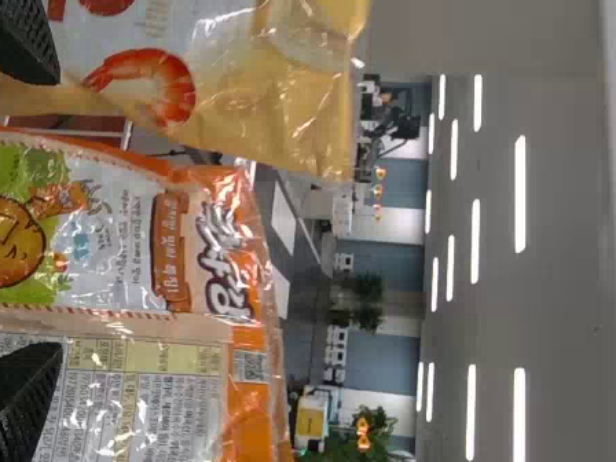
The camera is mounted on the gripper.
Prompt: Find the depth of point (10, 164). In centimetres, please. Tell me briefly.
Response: 19.8 cm.

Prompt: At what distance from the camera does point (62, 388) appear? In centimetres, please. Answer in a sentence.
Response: That's 18.8 cm.

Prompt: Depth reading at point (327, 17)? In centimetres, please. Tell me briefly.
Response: Depth: 23.8 cm.

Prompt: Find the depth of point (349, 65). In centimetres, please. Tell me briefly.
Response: 24.3 cm.

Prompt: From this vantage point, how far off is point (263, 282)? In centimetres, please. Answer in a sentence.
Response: Point (263, 282) sits about 25.2 cm away.

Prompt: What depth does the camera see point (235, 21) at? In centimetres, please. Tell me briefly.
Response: 22.7 cm from the camera.

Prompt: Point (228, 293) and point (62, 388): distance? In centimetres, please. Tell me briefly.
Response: Around 7.5 cm.

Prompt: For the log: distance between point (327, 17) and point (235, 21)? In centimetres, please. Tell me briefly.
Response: Roughly 4.1 cm.

